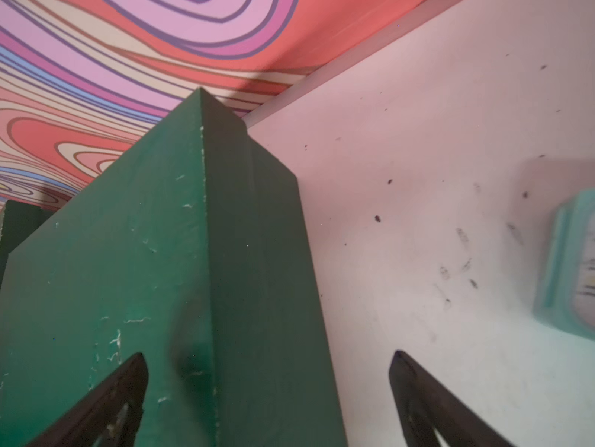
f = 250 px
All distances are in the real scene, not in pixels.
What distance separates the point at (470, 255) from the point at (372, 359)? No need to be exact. 86 millimeters
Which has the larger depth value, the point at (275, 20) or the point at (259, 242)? the point at (275, 20)
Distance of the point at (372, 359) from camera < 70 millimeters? no
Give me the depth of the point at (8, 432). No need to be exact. 172 millimeters
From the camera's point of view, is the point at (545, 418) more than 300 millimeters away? no
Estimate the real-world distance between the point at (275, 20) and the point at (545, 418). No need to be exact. 304 millimeters
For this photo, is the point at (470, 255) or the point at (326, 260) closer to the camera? the point at (470, 255)
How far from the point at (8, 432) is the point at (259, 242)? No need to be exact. 250 millimeters
